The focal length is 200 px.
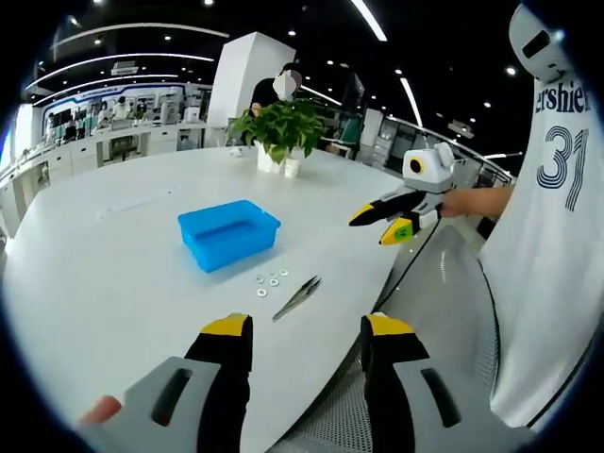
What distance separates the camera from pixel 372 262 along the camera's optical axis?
1.366 ft

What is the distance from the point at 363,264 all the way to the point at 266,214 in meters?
0.226

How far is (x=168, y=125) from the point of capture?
2080 millimetres

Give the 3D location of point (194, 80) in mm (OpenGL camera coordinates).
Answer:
(-2985, 3980, -3645)

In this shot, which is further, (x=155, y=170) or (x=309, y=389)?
(x=155, y=170)

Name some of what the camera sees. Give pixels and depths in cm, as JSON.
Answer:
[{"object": "tweezers", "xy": [297, 295], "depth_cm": 29.7}]

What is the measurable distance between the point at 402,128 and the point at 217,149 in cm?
569.8

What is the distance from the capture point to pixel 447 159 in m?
0.230

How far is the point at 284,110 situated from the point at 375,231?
586mm

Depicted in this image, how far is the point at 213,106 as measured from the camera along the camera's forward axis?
290.6 centimetres

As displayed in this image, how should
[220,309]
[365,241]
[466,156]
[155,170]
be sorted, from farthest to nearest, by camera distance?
[466,156] → [155,170] → [365,241] → [220,309]

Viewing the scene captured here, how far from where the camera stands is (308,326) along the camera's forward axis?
0.251 metres

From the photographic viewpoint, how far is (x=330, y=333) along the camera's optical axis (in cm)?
24.6

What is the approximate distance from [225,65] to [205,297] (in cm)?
395.6

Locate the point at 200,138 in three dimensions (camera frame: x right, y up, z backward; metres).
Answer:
(-2.237, 1.917, -3.515)

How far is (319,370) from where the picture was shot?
0.194 meters

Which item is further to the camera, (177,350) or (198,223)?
(198,223)

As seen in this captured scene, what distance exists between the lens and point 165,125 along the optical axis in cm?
235.1
